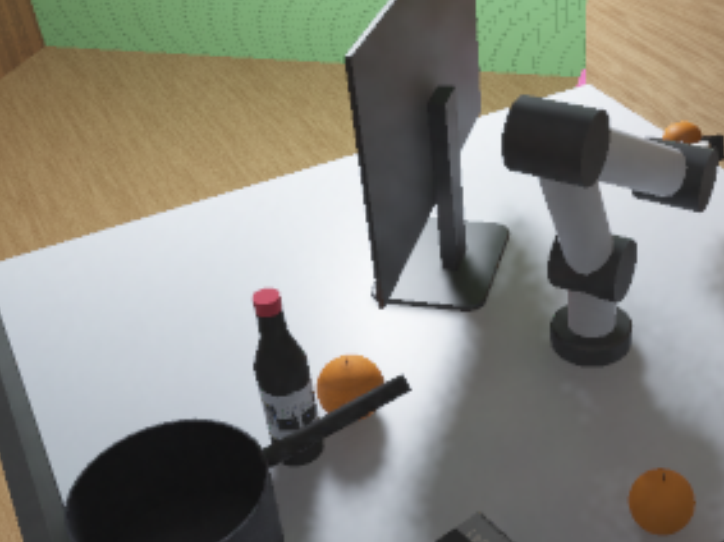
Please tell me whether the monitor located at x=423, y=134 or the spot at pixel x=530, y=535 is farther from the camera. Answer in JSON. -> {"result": "monitor located at x=423, y=134"}
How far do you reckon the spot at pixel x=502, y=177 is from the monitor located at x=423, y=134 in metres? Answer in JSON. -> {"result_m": 0.40}
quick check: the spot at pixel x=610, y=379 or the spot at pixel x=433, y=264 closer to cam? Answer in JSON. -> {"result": "spot at pixel x=610, y=379"}
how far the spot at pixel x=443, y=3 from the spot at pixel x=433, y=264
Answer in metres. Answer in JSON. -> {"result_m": 0.38}
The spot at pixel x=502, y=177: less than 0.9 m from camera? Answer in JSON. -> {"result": false}
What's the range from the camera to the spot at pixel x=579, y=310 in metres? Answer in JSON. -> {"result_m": 1.27}
